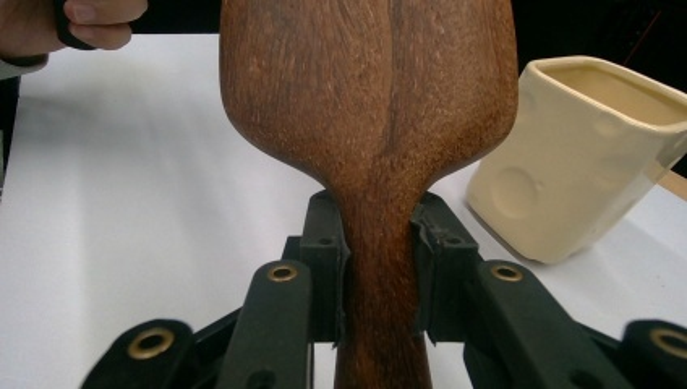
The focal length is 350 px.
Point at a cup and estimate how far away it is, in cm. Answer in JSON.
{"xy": [595, 143], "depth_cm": 17.4}
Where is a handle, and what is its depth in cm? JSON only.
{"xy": [67, 38], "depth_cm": 24.4}
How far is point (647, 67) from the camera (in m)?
1.446
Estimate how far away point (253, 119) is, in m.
0.088
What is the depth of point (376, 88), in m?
0.086
